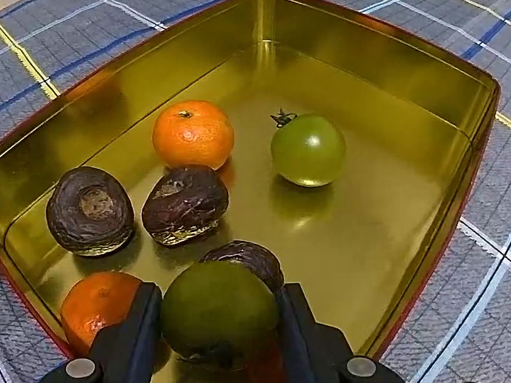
If a cursor moved straight across the picture from left to right, would it pass the orange fruit at [192, 133] before the green tomato at [308, 144]?
yes
Which direction, left or right as seen in the image, should the orange fruit at [192, 133] be nudged to get it farther from the green tomato at [308, 144]?
left
